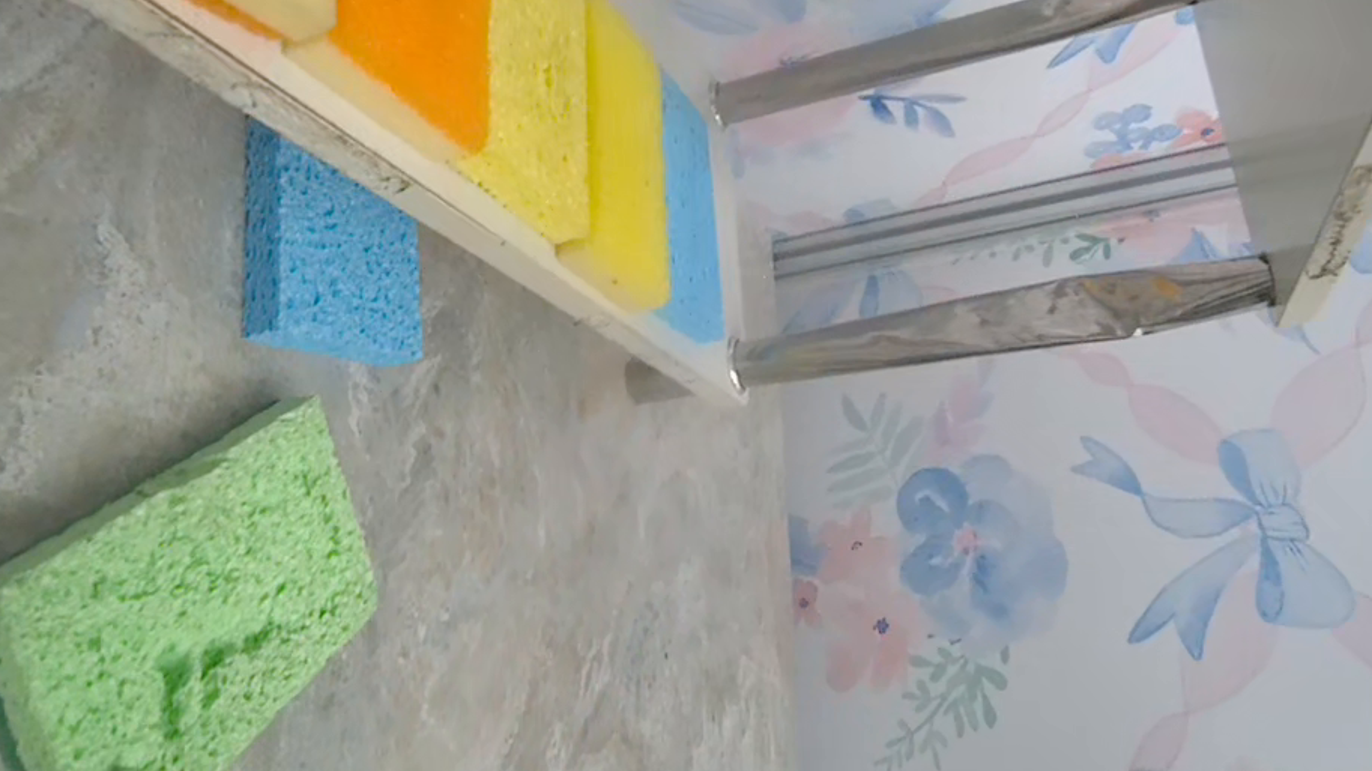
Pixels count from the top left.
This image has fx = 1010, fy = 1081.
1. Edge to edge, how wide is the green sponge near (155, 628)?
0.074 m
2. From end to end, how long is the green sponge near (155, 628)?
0.113 m
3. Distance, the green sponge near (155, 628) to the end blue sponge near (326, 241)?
0.131 m
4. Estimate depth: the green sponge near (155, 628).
0.258 m
